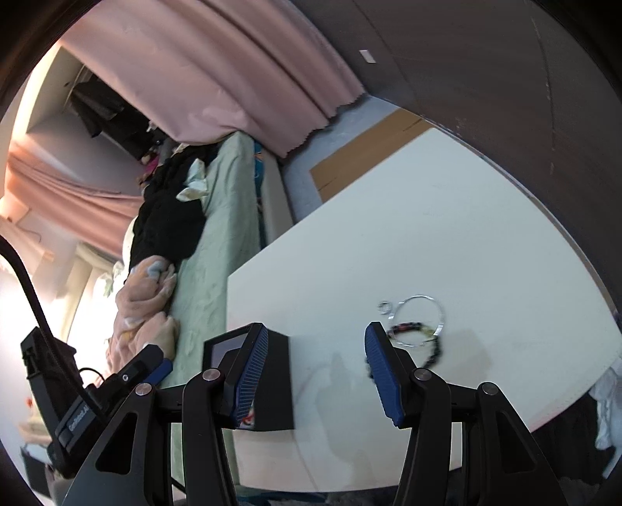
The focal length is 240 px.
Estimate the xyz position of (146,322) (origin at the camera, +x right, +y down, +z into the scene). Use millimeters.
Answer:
(-444, 145, 509)

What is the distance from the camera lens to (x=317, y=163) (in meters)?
1.328

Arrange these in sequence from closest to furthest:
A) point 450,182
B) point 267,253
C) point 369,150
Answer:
point 450,182 < point 267,253 < point 369,150

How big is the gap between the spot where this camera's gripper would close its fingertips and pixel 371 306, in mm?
120

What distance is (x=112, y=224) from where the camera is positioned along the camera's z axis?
1.547m

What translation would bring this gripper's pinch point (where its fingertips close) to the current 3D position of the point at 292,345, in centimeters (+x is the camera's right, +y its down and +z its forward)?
(-2.6, 5.6, 14.4)

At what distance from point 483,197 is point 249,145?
3.945 feet

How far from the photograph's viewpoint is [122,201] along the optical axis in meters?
1.423

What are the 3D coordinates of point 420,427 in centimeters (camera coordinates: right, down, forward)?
(3.3, 4.9, 5.6)

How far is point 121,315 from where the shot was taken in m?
0.496

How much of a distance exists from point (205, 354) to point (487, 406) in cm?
30.9

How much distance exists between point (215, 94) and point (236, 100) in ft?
0.451

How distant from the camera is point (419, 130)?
920 millimetres

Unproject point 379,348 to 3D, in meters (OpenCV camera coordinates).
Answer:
(0.030, 0.037, 0.102)

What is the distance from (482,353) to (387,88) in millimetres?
1421

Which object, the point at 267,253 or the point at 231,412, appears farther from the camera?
the point at 267,253

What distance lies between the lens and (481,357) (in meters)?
0.145

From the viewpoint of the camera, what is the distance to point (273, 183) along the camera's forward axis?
1.094 meters

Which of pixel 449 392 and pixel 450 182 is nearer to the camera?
pixel 449 392

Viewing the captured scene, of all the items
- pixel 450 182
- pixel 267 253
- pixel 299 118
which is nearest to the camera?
pixel 450 182

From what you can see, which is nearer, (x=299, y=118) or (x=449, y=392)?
(x=449, y=392)

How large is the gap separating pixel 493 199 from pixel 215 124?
1435mm

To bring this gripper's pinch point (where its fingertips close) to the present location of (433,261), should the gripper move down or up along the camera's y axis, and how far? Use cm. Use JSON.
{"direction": "up", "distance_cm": 4.2}

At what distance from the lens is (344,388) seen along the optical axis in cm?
21.0

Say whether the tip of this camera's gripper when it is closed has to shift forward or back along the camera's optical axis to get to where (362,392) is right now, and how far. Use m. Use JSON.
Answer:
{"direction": "forward", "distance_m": 0.068}

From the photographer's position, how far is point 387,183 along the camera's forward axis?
29.2 cm

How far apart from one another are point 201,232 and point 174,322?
0.308 m
